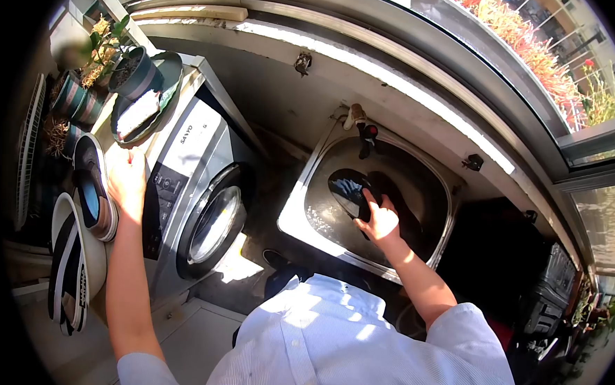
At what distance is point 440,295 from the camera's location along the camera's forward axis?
12.85 inches

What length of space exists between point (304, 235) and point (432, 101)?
43.7 centimetres

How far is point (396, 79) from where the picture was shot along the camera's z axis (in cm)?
27.3

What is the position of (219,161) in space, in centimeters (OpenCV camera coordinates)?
(-24.8, -8.7, 56.6)

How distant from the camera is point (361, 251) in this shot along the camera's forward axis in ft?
2.07

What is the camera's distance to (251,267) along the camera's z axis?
1251 millimetres

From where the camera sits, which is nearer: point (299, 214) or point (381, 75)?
point (381, 75)

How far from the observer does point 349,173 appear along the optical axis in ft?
1.79

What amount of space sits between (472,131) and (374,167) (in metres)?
0.43

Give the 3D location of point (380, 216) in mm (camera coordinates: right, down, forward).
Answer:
(174, 58, 489)

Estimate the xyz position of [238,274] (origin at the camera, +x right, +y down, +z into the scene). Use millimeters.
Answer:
(-455, 522, 1260)

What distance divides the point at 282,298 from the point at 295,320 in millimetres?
71

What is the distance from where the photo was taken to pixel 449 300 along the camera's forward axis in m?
0.31

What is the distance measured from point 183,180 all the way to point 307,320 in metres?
0.40

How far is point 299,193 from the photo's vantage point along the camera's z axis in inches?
22.38

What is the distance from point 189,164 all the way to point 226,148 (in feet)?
0.48

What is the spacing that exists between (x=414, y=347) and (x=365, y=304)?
0.713 ft

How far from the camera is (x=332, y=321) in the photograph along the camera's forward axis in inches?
10.90

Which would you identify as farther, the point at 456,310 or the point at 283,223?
the point at 283,223

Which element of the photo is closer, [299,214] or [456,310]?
[456,310]

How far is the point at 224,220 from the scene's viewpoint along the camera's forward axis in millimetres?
869
